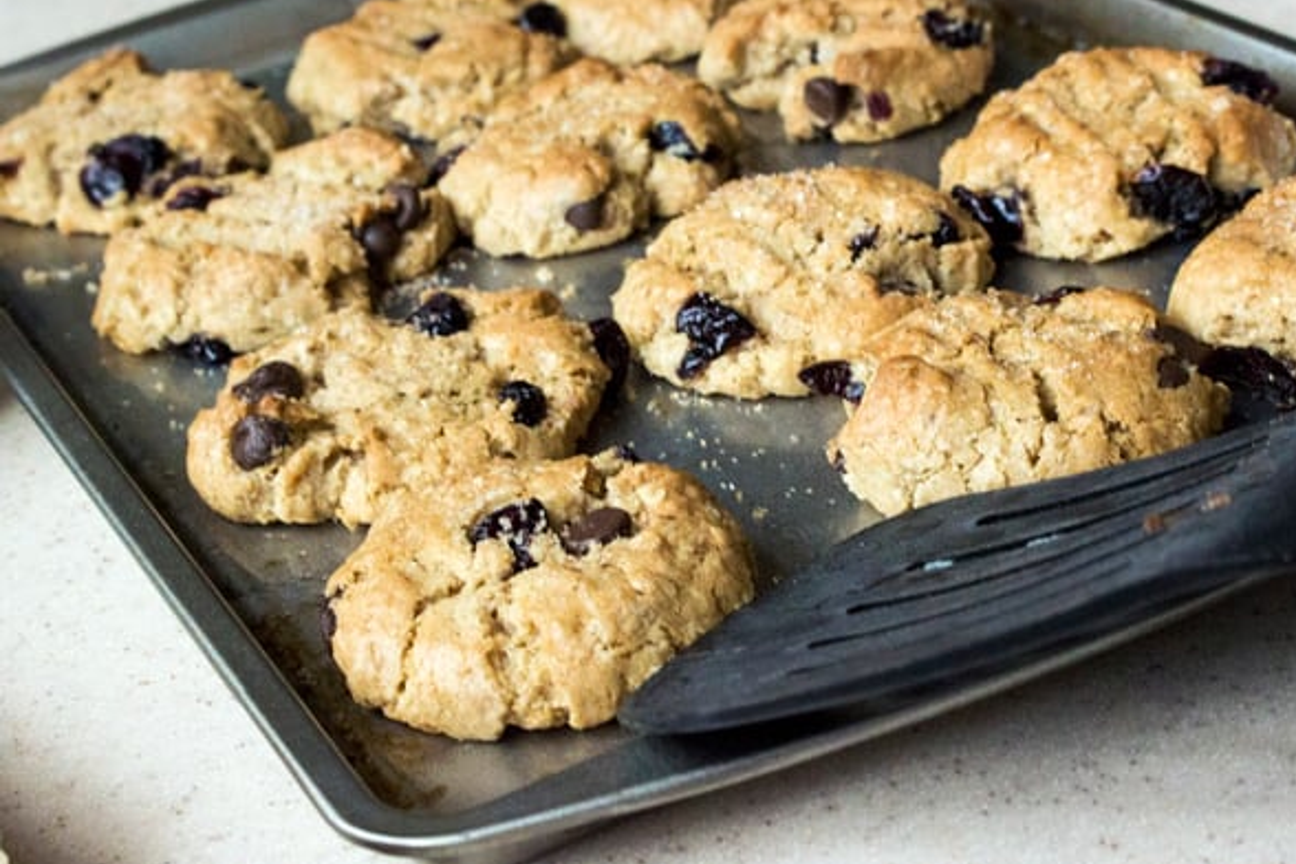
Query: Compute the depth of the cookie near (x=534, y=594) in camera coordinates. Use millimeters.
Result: Roughly 481 millimeters.
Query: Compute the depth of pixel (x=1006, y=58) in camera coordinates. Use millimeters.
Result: Roughly 671 millimeters.
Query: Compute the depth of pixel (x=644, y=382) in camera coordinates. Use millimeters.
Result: Roughly 574 millimeters.
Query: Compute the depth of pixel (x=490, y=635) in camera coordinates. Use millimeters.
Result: Roughly 478 millimeters.
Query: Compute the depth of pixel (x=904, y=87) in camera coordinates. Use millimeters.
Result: Roughly 643 millimeters.
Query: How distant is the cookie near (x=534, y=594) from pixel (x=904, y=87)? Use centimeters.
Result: About 20.1 centimeters, straight-line.
